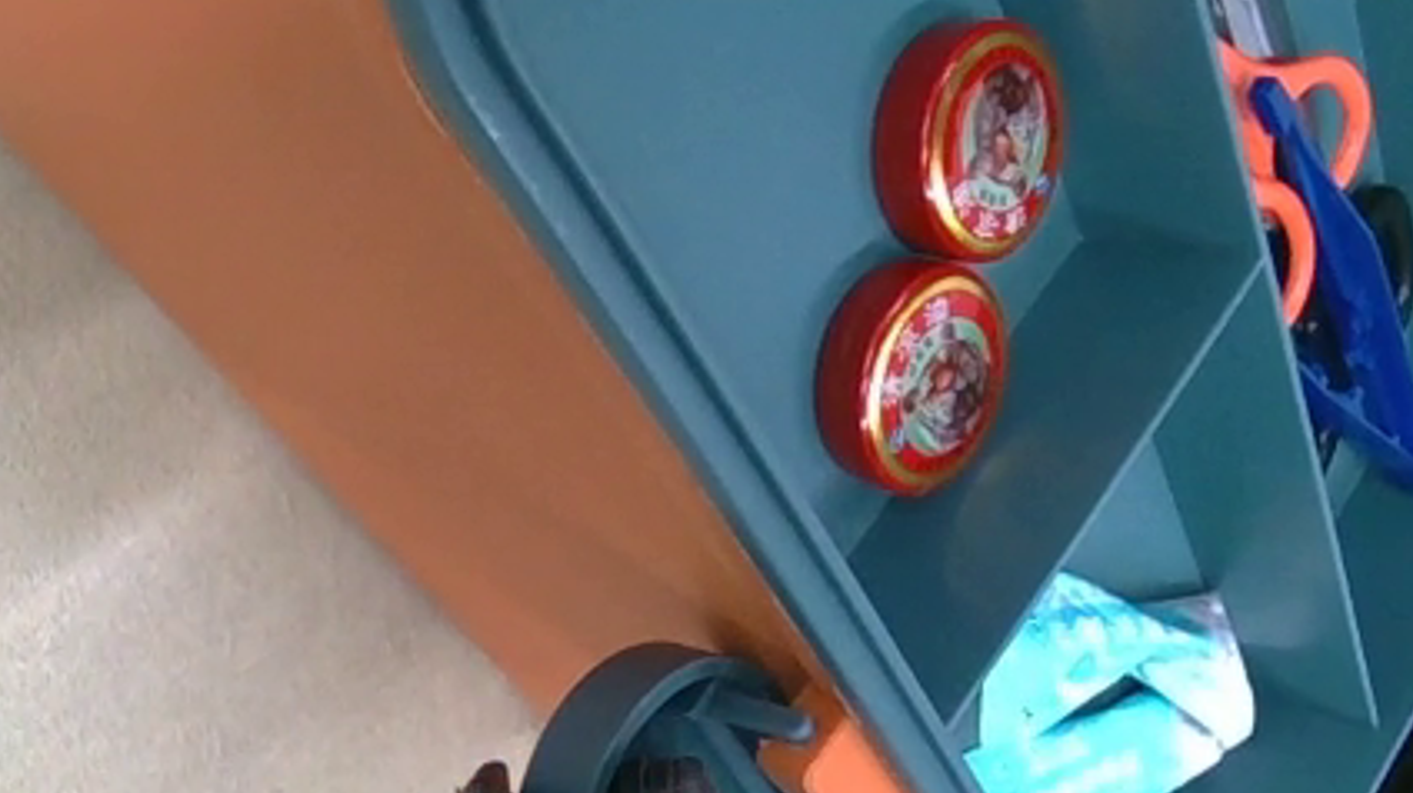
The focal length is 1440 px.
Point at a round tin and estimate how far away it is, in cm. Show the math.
Location: (974, 121)
Edges: (968, 21), (968, 258)
Size in pixels = 258 − 21 = 237 px
True size ≈ 2.4 cm
Depth = focal length × true size / size in pixels = 1440 × 2.4 / 237 = 14.6 cm
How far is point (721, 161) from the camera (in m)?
0.139
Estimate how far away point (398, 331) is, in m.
0.136
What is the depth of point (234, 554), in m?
0.229
